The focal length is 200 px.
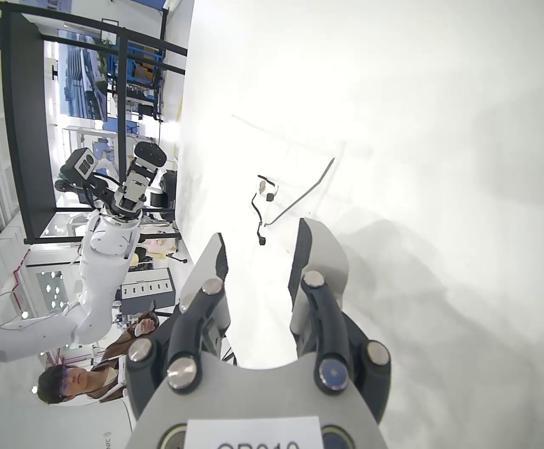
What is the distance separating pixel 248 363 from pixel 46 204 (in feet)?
3.561

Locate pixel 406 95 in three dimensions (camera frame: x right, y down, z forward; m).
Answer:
(0.072, -0.065, 0.105)

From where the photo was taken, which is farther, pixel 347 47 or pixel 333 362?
pixel 347 47

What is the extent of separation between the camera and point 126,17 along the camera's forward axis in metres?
2.546

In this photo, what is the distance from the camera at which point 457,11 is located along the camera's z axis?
8.3 centimetres

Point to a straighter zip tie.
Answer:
(302, 194)

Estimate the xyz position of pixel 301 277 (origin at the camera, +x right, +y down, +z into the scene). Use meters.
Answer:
(0.013, 0.025, 0.085)

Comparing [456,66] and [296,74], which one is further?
[296,74]

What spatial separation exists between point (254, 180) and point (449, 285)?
0.607ft

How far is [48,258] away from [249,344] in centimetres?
502.9

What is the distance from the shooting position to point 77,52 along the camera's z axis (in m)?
2.193

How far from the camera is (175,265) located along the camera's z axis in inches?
108.91

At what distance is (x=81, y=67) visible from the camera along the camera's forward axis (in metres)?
2.284

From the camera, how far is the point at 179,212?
0.529 metres

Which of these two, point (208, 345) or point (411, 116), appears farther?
point (411, 116)

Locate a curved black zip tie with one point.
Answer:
[257,207]

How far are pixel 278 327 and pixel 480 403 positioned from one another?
0.153m

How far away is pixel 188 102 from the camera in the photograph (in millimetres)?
438

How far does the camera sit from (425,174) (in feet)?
0.329
